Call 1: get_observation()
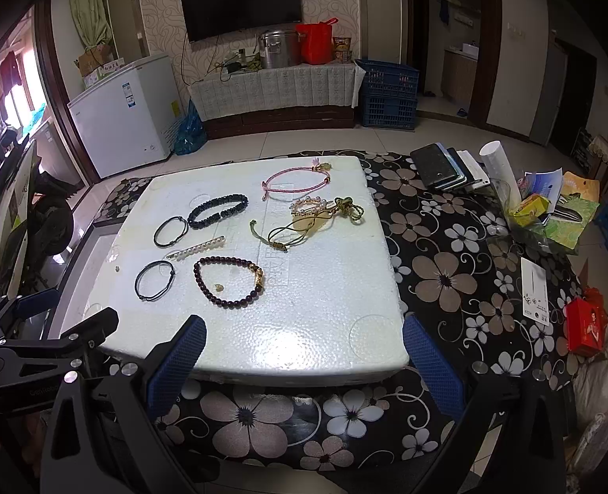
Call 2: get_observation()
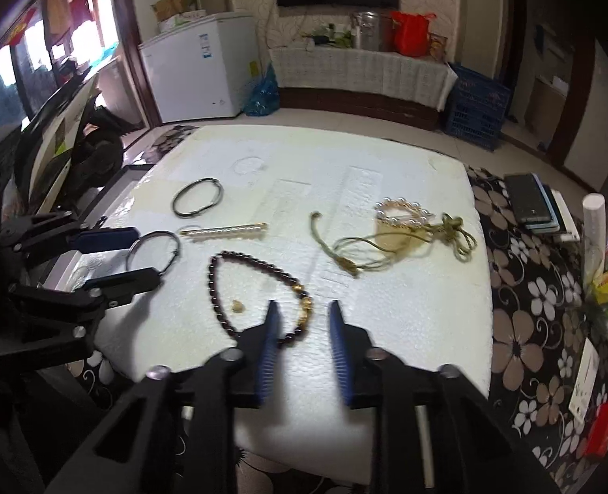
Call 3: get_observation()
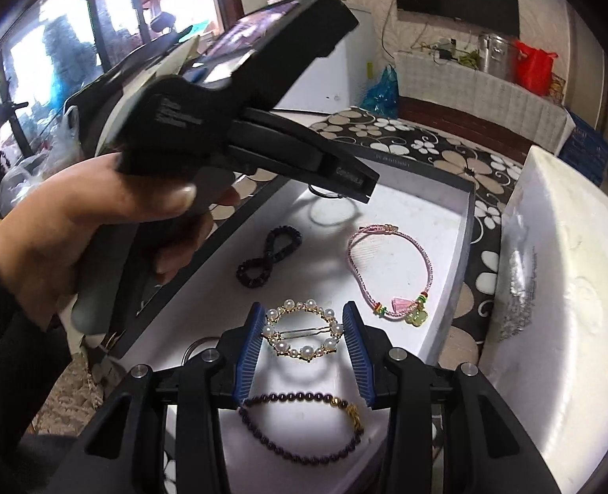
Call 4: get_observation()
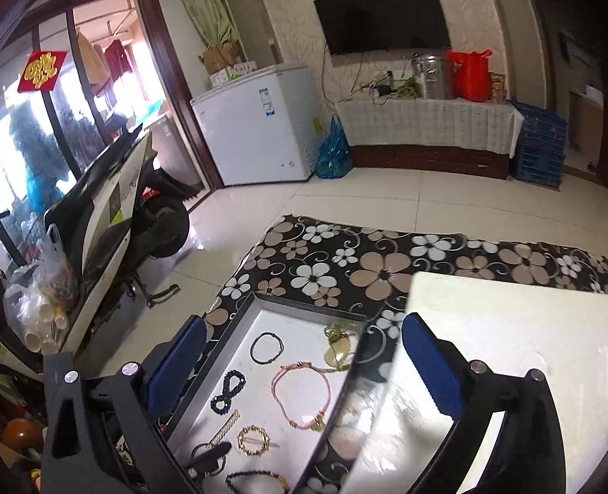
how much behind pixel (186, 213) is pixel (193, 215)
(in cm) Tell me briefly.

Approximately 44.1 cm.

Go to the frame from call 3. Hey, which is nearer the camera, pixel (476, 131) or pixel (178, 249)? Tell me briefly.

Pixel (178, 249), it seems.

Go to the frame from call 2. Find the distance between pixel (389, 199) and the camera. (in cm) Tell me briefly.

That's 17.4 cm.

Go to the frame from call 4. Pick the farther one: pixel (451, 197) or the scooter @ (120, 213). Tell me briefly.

Pixel (451, 197) is further.

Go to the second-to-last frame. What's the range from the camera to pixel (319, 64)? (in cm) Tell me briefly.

120.7 cm from the camera.

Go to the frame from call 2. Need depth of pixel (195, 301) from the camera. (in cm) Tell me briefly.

The depth is 13.2 cm.

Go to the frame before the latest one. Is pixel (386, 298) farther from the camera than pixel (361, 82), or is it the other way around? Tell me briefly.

I think pixel (361, 82).

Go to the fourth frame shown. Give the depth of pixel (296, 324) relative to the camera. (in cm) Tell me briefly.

32.1 cm.

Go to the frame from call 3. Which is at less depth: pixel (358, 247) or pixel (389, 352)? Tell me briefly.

The closer one is pixel (389, 352).

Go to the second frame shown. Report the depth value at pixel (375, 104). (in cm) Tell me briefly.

Looks like 134.4 cm.

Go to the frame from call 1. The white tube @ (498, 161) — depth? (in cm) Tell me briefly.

Depth: 29.6 cm.

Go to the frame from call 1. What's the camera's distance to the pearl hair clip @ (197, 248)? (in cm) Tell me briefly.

I'd estimate 23.1 cm.

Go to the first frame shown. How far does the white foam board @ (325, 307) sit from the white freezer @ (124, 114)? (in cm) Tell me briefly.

It's about 187.8 cm.

